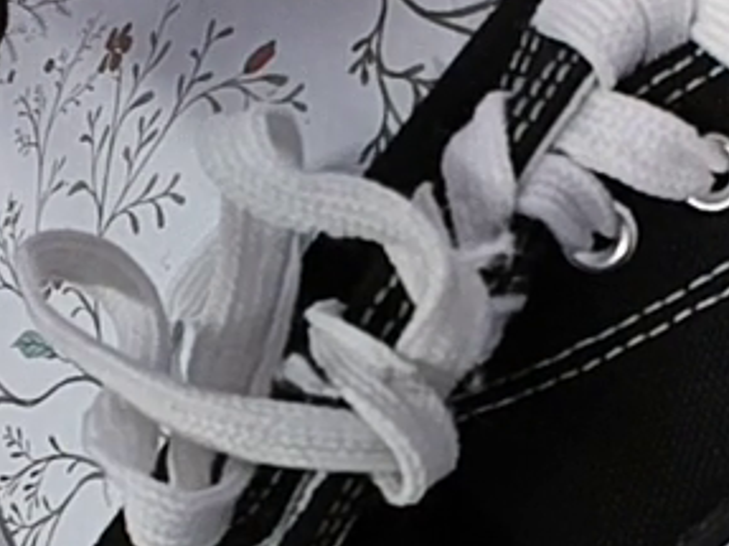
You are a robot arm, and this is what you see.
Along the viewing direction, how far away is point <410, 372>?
~8.5 centimeters

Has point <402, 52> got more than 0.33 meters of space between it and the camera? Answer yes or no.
no

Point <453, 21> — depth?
~17.6 centimeters

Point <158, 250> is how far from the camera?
~22.0 centimeters

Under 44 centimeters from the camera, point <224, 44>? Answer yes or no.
yes

